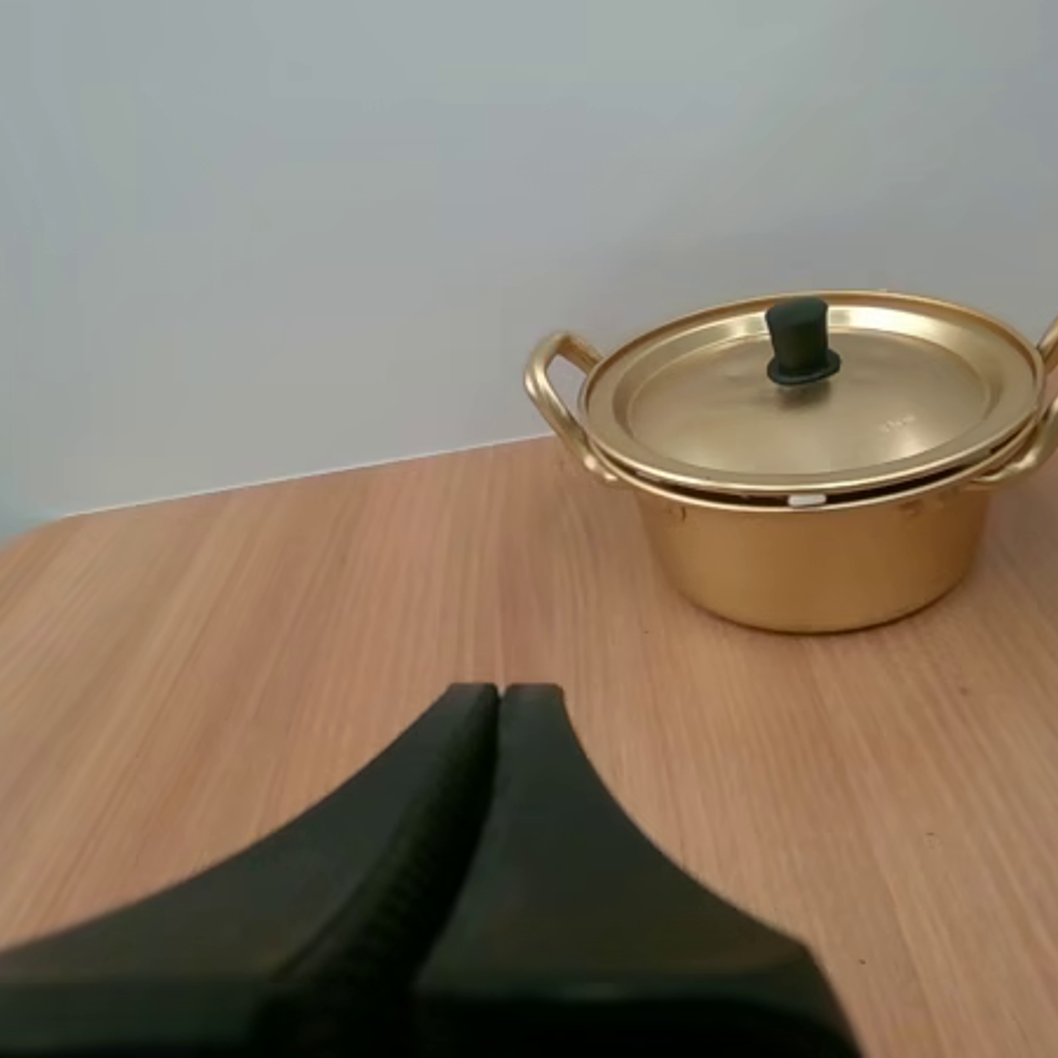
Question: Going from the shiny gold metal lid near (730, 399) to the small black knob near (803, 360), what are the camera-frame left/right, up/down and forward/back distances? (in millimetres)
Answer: right: 26 mm, up: 14 mm, back: 4 mm

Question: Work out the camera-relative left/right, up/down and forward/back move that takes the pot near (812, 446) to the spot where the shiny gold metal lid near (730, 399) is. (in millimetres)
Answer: left: 22 mm, up: 19 mm, forward: 34 mm

